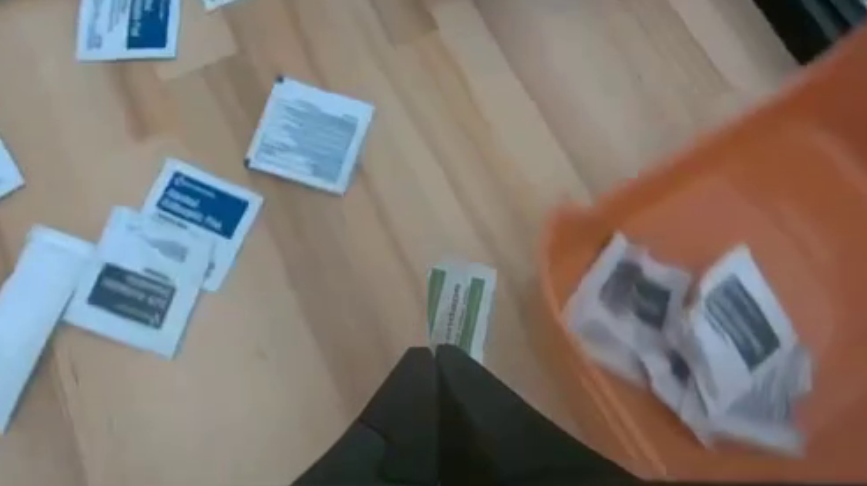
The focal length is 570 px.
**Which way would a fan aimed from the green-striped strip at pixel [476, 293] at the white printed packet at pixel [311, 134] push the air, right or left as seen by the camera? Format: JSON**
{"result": "left"}

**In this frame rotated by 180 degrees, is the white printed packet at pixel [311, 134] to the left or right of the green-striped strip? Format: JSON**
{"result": "right"}

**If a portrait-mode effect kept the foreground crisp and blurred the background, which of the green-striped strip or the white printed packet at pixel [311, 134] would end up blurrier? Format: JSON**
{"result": "the white printed packet"}

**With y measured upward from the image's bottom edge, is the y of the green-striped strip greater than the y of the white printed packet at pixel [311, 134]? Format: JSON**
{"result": "no"}

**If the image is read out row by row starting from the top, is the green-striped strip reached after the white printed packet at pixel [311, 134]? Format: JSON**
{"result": "yes"}

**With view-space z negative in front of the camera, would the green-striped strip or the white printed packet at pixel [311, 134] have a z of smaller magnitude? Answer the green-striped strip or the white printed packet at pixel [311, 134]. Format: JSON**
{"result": "the green-striped strip"}

